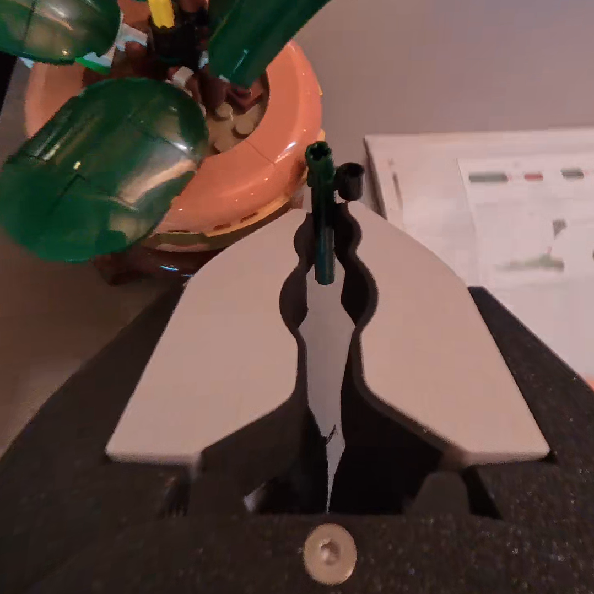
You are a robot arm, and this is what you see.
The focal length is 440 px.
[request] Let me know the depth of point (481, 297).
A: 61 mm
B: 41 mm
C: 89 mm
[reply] C: 89 mm
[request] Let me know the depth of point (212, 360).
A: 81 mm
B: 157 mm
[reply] A: 81 mm
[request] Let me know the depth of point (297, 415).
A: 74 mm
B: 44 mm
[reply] A: 74 mm
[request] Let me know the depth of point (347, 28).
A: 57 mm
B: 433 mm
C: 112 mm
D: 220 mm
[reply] D: 220 mm
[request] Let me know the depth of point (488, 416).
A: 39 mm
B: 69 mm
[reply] B: 69 mm
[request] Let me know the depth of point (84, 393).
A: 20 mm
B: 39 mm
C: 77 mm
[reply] C: 77 mm
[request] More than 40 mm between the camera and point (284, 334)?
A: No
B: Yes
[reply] B: Yes
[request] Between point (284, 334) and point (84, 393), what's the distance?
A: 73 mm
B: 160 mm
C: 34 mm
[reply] C: 34 mm
